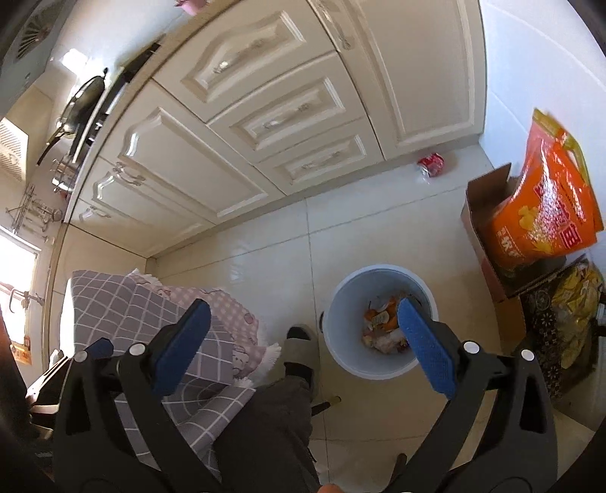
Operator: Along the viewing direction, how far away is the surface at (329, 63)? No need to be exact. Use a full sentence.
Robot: From the lens, the surface at (329, 63) is about 442 mm away.
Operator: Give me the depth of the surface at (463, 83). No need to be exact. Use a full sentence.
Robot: The camera is separated from the surface at (463, 83) by 452 mm.
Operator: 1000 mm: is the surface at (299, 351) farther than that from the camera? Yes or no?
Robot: No.
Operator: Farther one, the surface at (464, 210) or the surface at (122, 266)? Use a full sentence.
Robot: Of the surface at (464, 210) and the surface at (122, 266), the one with the larger depth is the surface at (122, 266).
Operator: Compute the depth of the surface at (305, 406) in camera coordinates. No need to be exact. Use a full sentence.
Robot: The surface at (305, 406) has a depth from the camera of 369 mm.
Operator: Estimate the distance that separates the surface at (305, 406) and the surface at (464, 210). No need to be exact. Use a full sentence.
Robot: The surface at (464, 210) lies at a distance from the surface at (305, 406) of about 654 mm.
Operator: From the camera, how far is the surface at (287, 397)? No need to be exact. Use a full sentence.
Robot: In this image, the depth of the surface at (287, 397) is roughly 349 mm.
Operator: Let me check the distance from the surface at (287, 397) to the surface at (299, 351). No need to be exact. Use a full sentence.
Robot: Measured point to point, the surface at (287, 397) and the surface at (299, 351) are 349 mm apart.
